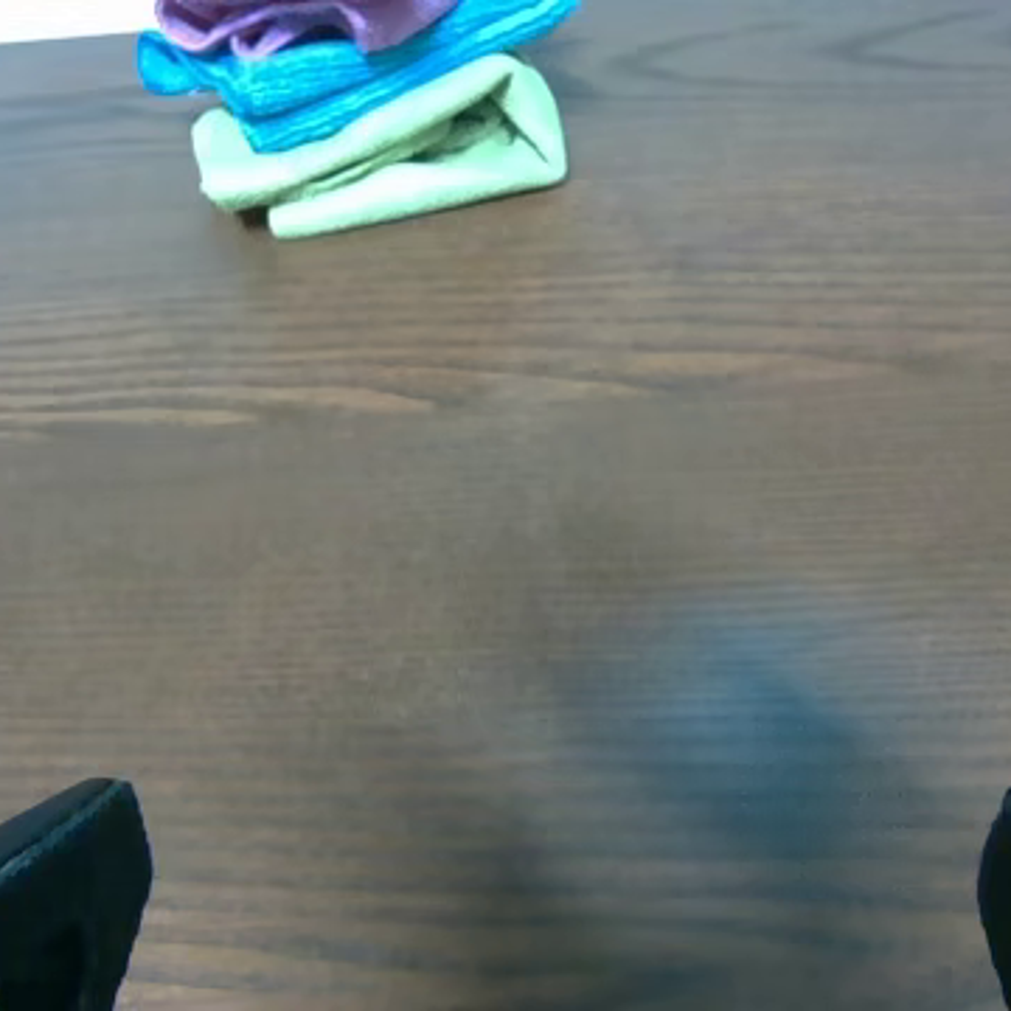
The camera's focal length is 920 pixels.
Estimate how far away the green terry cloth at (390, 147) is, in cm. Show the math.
Actual span ≈ 14.9 cm
Endpoints: (204, 184), (557, 116)
Span in pixels = √((557 - 204)² + (184 - 116)²) = 359 px
Depth = focal length × actual span / span in pixels = 920 × 14.9 / 359 = 38.2 cm
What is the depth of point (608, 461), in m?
0.294
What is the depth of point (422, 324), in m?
0.347
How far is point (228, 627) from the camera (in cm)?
26.2
